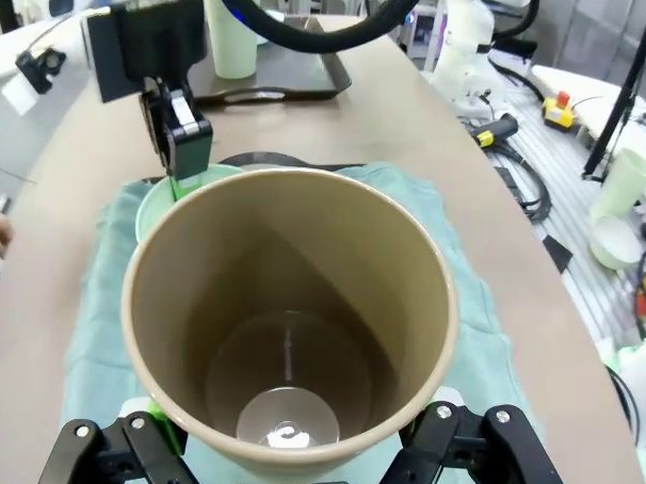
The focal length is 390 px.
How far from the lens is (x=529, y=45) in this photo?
1924mm

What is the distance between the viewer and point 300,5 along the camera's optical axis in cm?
196.5

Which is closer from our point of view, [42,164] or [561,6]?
[42,164]

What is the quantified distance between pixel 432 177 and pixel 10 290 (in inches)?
19.16

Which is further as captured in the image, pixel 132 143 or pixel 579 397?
pixel 132 143

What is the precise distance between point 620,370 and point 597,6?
136.67 inches

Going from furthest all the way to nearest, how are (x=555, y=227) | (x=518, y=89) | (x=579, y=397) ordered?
(x=518, y=89) > (x=555, y=227) > (x=579, y=397)

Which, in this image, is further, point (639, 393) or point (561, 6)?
point (561, 6)

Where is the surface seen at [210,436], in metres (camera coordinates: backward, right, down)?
(-0.069, -0.023, 0.039)

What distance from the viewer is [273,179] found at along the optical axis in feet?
0.416

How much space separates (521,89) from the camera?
1.017 m

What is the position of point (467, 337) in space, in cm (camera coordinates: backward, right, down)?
(-28.1, 11.3, 7.4)

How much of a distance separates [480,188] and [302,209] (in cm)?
36.8

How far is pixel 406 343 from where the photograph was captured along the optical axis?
0.418ft

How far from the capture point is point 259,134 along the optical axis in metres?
0.480

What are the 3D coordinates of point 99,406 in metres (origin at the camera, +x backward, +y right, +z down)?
(-0.225, -0.158, 0.116)

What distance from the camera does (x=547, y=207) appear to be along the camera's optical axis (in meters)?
0.642

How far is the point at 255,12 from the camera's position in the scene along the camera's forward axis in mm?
237

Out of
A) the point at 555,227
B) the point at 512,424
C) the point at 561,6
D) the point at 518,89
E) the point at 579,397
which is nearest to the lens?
the point at 512,424

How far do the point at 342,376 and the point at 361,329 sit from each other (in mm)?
30

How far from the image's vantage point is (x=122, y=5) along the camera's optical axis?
182mm

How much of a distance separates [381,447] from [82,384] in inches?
8.51

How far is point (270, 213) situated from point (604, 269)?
0.677 meters
